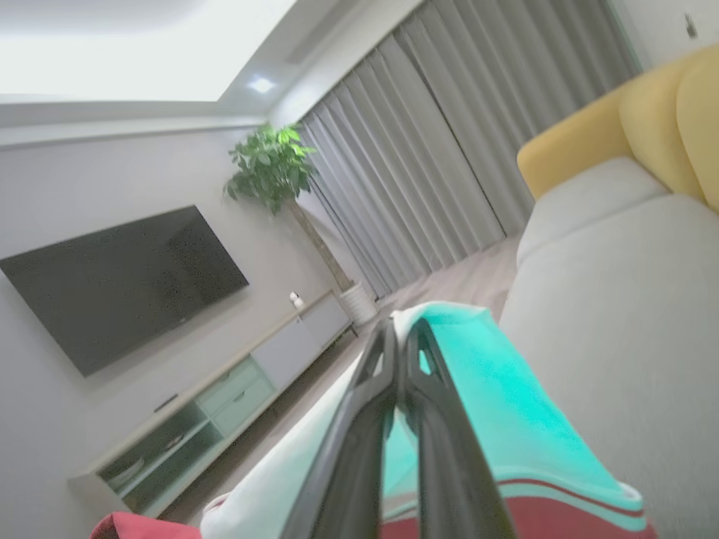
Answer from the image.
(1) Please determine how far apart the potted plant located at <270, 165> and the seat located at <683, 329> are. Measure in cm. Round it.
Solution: 334cm
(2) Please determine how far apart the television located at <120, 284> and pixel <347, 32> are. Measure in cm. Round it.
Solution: 285cm
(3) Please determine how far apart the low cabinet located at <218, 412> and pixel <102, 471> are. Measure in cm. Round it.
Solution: 58cm
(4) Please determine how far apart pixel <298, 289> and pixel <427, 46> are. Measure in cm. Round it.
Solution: 244cm
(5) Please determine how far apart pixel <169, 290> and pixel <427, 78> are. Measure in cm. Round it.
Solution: 277cm
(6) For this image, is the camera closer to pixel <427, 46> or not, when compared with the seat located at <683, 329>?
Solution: No
